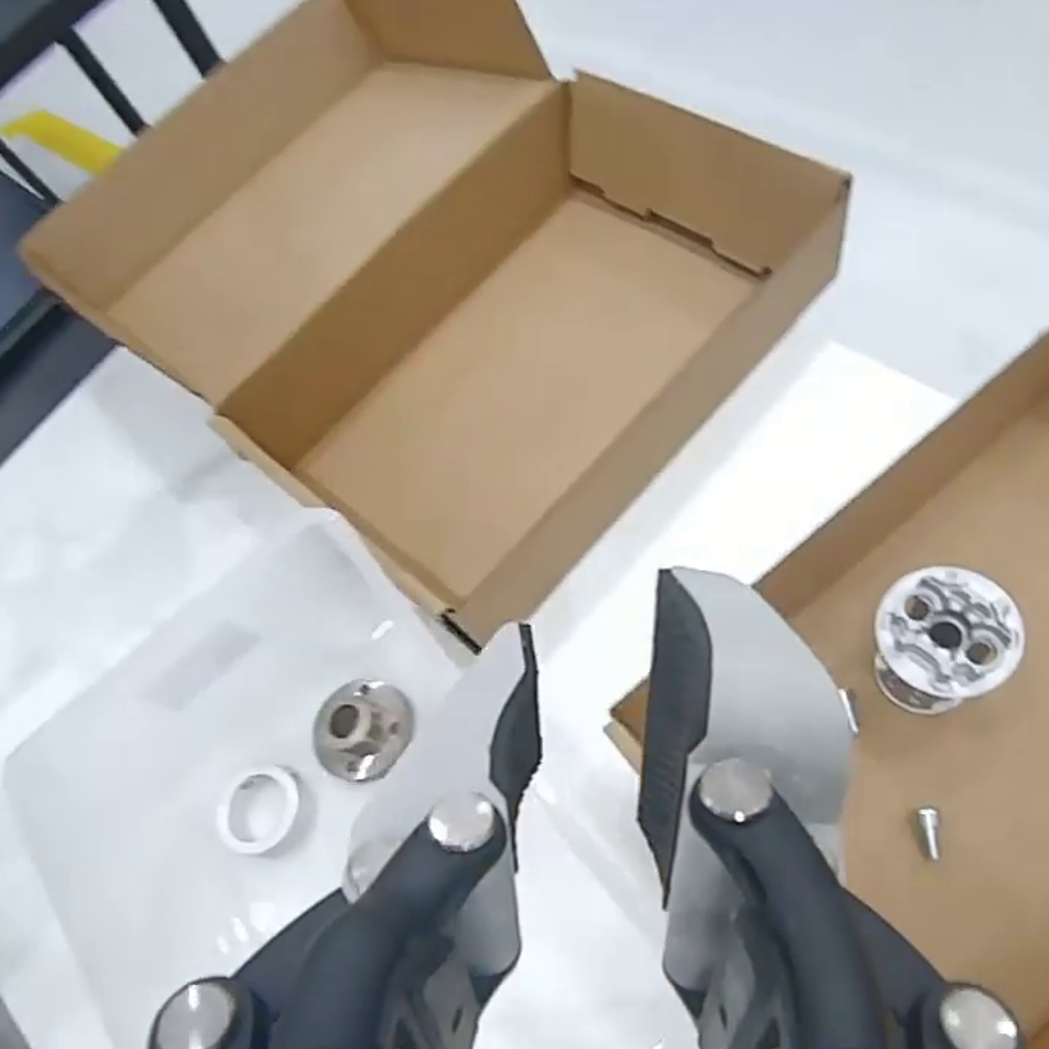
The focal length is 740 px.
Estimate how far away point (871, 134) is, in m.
1.175
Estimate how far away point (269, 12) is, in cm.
163.0
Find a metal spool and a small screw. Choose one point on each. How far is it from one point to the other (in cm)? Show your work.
Metal spool: at (950, 639), depth ~ 30.9 cm
Small screw: at (929, 828), depth ~ 32.0 cm
Offset across the image ~ 8.3 cm
Depth offset = 32.0 - 30.9 = 1.1 cm
Straight-line distance = sqrt(offset across the image**2 + depth offset**2) = sqrt(8.3**2 + 1.1**2) = 8.4 cm
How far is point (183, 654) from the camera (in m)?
0.342
